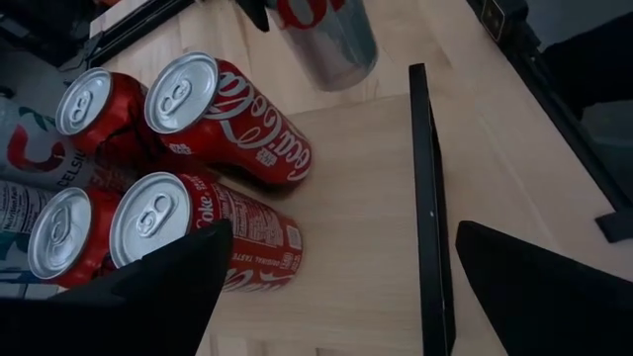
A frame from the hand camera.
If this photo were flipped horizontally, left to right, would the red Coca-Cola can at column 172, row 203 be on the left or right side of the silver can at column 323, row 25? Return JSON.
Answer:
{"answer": "right"}
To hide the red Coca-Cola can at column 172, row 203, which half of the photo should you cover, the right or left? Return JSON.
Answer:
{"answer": "left"}
